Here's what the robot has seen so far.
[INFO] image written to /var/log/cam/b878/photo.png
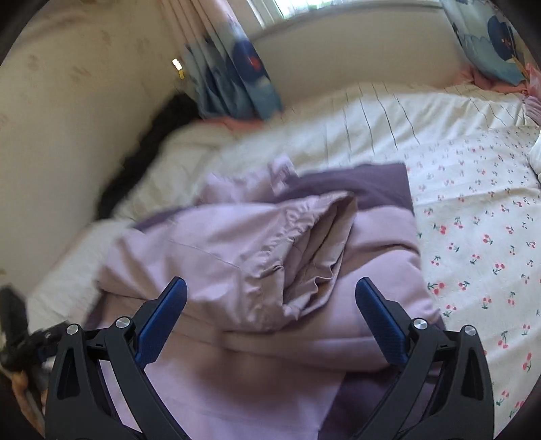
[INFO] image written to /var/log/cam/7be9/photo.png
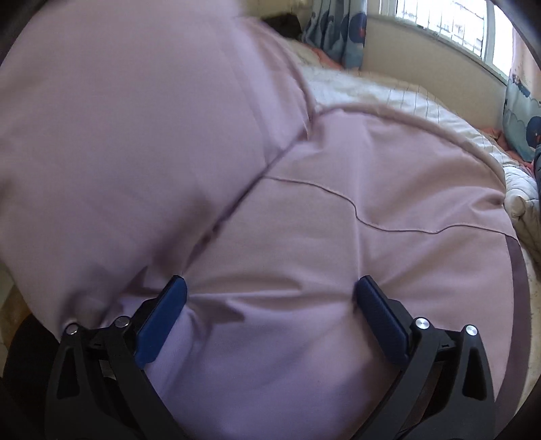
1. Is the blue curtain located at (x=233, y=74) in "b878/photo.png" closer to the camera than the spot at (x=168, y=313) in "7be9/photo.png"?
No.
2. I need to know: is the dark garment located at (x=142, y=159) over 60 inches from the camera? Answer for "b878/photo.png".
No.
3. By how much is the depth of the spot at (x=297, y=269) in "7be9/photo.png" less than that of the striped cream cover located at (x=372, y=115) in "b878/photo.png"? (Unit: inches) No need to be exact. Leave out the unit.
13
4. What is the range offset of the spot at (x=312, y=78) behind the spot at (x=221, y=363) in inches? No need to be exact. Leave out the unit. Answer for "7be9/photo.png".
27
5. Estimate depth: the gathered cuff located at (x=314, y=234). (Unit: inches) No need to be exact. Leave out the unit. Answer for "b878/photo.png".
6
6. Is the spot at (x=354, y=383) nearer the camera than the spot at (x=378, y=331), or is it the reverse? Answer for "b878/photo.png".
spot at (x=378, y=331)
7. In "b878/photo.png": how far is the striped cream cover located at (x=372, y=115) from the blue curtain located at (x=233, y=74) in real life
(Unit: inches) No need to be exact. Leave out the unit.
22
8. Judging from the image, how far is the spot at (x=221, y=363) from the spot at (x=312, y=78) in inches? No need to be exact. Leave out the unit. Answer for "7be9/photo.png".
40
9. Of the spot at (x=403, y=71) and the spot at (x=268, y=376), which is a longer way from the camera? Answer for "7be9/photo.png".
spot at (x=403, y=71)
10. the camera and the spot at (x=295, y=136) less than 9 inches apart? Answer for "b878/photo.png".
No.
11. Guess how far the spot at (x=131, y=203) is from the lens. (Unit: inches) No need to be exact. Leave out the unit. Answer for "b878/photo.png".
25
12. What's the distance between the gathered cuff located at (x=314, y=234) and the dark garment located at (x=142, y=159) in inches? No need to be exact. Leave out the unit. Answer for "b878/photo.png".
31
